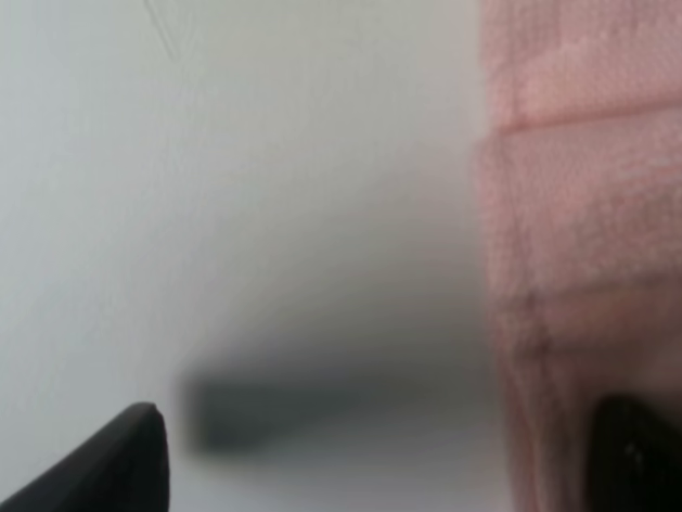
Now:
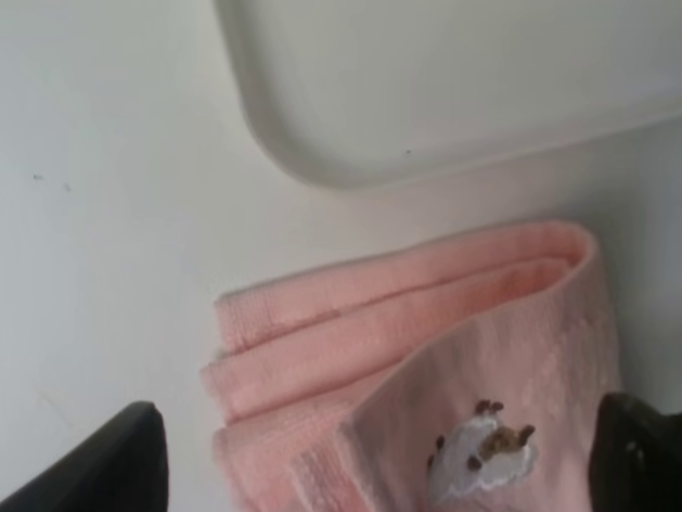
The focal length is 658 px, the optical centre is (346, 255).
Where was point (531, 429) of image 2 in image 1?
out of view
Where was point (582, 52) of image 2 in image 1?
out of view
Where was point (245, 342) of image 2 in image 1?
out of view
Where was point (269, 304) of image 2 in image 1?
out of view
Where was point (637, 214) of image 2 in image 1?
out of view
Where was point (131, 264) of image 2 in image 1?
out of view
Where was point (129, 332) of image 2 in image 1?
out of view
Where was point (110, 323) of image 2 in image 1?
out of view
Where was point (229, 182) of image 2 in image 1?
out of view
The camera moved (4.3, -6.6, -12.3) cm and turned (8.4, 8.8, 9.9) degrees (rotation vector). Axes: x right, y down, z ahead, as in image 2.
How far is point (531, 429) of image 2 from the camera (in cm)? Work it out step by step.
In image 1: out of view, so can't triangulate
Estimated depth ≈ 19.7 cm
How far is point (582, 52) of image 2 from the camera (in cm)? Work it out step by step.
In image 1: out of view, so can't triangulate
Estimated depth ≈ 21.2 cm
